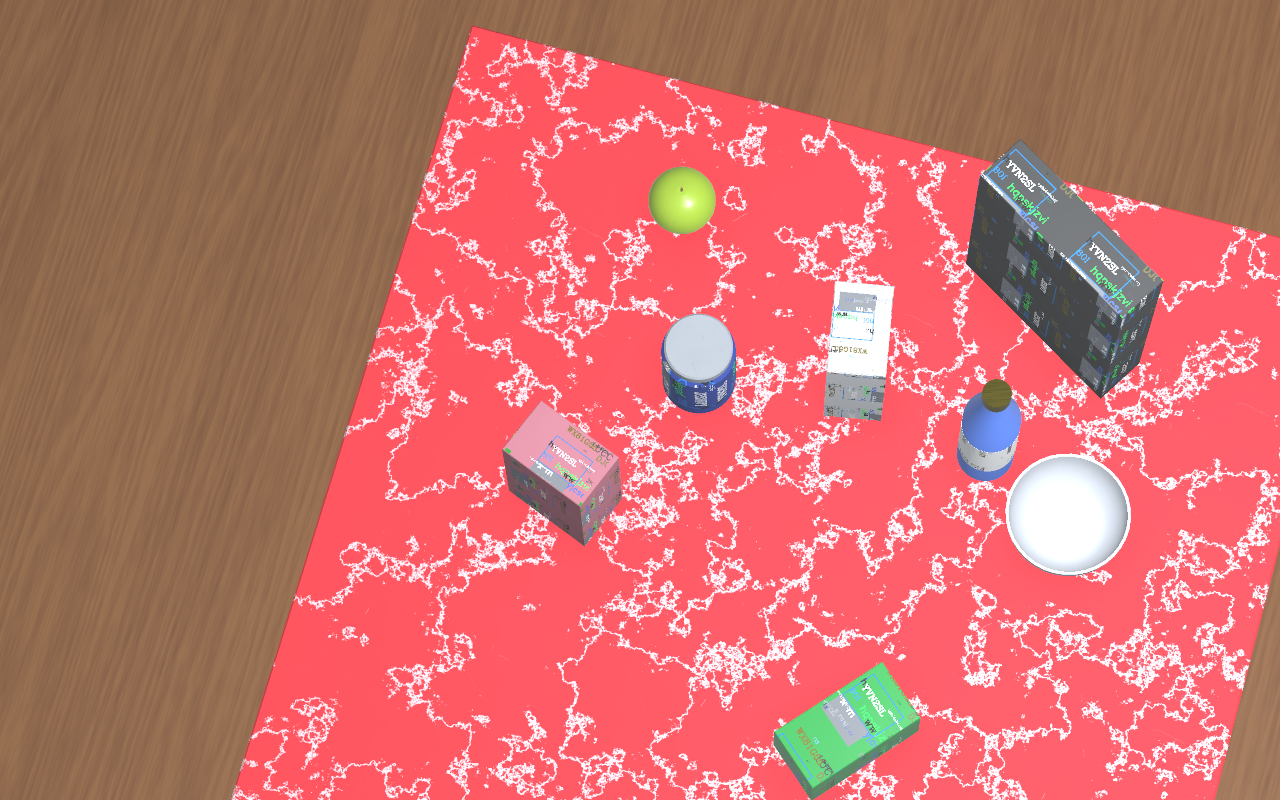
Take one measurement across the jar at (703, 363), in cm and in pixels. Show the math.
Real size ≈ 7.5 cm
Edges: (662, 363), (735, 363)
Size in pixels = 735 − 662 = 73 px
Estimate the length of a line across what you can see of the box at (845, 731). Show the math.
Real size ≈ 13.9 cm
Edges: (789, 768), (903, 694)
Size in pixels = √((903 − 789)² + (768 − 694)²) = 136 px
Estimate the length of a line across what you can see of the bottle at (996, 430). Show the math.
Real size ≈ 5.9 cm
Edges: (961, 424), (1018, 435)
Size in pixels = √((1018 − 961)² + (435 − 424)²) = 58 px
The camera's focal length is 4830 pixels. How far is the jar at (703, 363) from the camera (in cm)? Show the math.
Distance from the camera = focal length × real size / size in pixels = 4830 × 7.5 / 73 = 496.2 cm
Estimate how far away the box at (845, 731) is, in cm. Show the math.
Distance from the camera = focal length × real size / size in pixels = 4830 × 13.9 / 136 = 493.7 cm
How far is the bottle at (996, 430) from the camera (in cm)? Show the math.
Distance from the camera = focal length × real size / size in pixels = 4830 × 5.9 / 58 = 491.3 cm
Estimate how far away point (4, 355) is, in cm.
608.3
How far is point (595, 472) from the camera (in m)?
4.891
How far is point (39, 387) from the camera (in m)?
6.071
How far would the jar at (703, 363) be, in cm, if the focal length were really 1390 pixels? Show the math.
Distance from the camera = focal length × real size / size in pixels = 1390 × 7.5 / 73 = 142.8 cm
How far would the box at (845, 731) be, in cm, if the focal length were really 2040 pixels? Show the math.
Distance from the camera = focal length × real size / size in pixels = 2040 × 13.9 / 136 = 208.5 cm
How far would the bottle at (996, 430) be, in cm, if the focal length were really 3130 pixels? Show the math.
Distance from the camera = focal length × real size / size in pixels = 3130 × 5.9 / 58 = 318.4 cm
